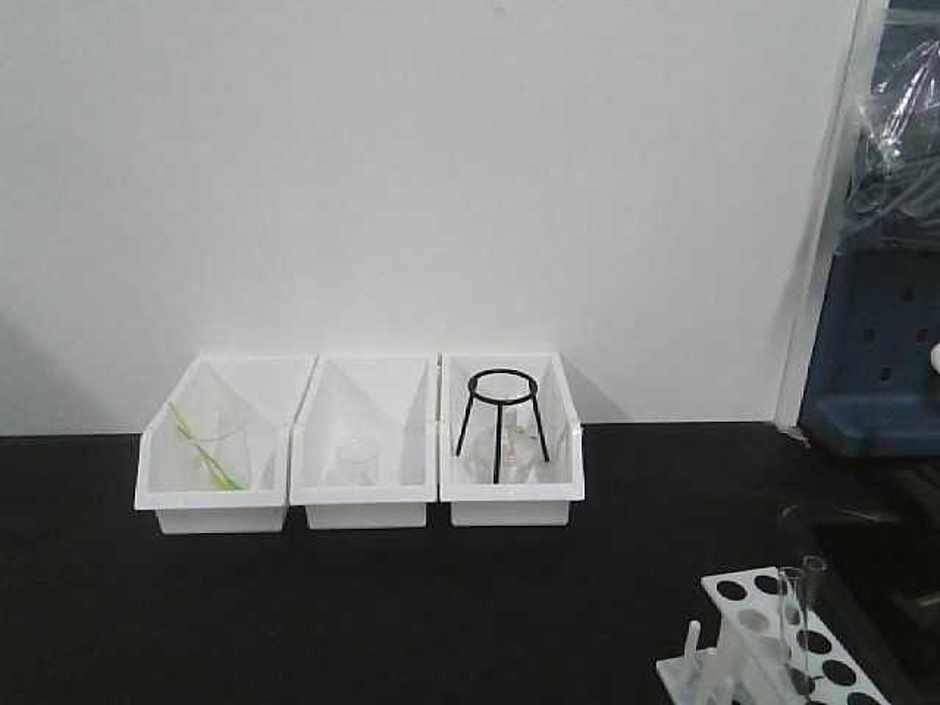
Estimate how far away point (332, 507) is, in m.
0.770
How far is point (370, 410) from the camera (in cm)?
96.5
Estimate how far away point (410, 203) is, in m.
0.870
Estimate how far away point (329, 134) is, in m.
0.833
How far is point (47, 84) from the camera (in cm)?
79.8
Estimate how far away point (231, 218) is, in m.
0.870
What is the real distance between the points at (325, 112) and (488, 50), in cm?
19.6
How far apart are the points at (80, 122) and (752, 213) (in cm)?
79.8
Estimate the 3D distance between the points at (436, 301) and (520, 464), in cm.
23.0
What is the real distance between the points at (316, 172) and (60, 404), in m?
0.474
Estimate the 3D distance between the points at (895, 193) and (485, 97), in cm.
46.1
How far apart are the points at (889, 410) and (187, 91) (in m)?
0.949
